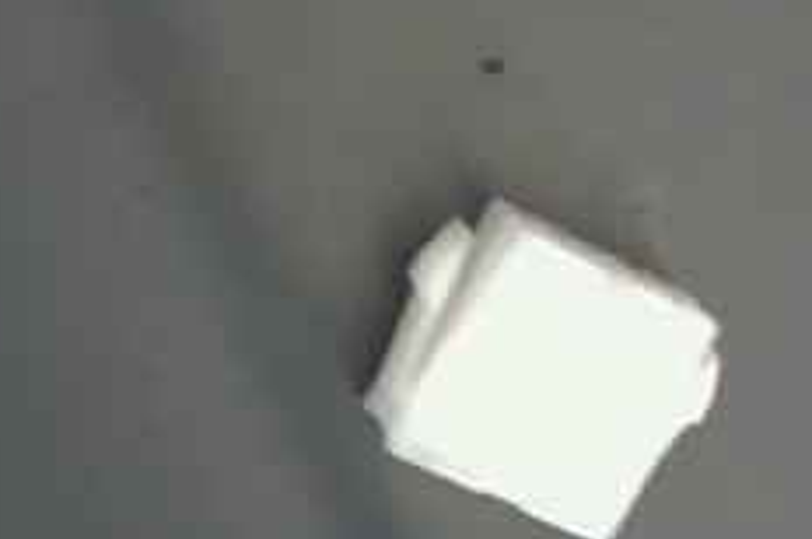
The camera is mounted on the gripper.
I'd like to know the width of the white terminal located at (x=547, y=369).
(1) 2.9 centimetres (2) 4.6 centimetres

(1)

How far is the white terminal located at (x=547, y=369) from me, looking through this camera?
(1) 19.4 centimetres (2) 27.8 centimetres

(1)

